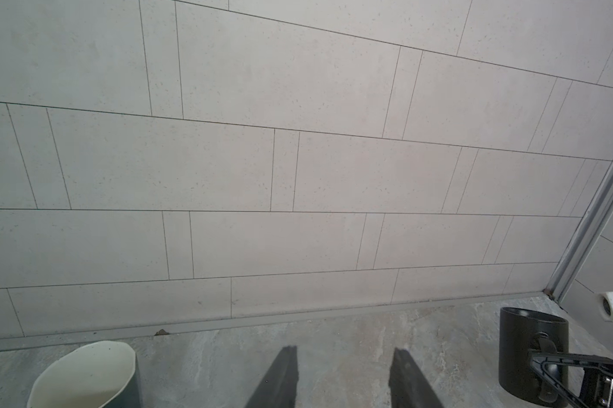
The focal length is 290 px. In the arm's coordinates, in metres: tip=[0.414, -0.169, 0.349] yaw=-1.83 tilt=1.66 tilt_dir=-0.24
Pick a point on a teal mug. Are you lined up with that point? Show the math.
Teal mug: pixel (85, 391)
Where the gripper would land, going straight down: below the picture
Error right in the picture ≈ -0.253 m
Error up in the picture ≈ 0.161 m
Picture right, in the arm's axes = (cos(yaw), sin(yaw)) = (cos(-1.83), sin(-1.83)) = (-0.256, -0.967)
Picture up, in the arm's axes = (-sin(yaw), cos(yaw)) = (0.967, -0.256)
Move = error right × picture right + error up × picture up = -0.253 × (-0.256, -0.967) + 0.161 × (0.967, -0.256) = (0.220, 0.203) m
New position = tip + move = (0.414, -0.169) + (0.220, 0.203) = (0.634, 0.034) m
Length of the move = √(0.220² + 0.203²) = 0.299 m
Lined up (within 0.02 m)? 0.299 ≥ 0.02, so no
